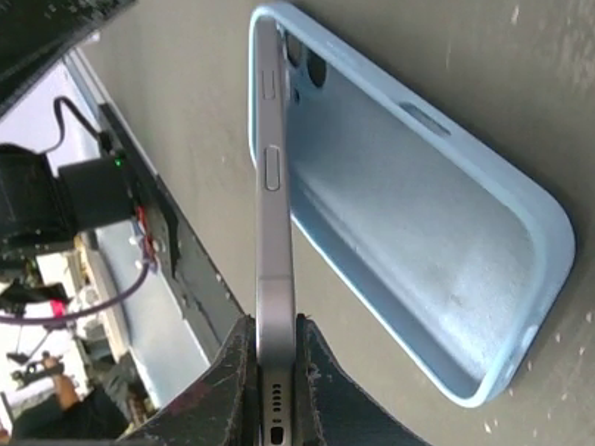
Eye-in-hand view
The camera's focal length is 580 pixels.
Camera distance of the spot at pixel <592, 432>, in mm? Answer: 144 millimeters.
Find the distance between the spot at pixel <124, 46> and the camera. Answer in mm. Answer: 464 millimeters.
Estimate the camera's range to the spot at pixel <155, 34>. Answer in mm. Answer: 379 millimeters.
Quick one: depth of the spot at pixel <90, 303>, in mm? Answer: 940 millimeters.
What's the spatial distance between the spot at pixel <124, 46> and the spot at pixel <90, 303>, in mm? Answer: 585 millimeters.
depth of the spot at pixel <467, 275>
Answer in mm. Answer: 170 millimeters.
